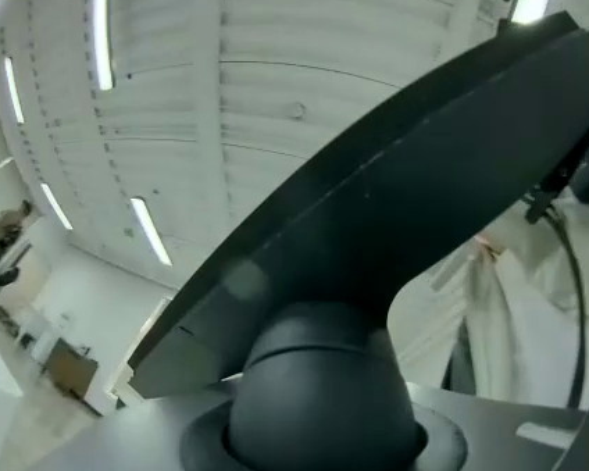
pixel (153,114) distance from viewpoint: 2285 millimeters
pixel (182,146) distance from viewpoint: 2370 millimeters
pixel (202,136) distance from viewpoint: 2194 millimeters
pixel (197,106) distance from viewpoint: 2007 millimeters
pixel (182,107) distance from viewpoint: 2086 millimeters
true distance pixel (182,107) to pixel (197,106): 247 millimeters
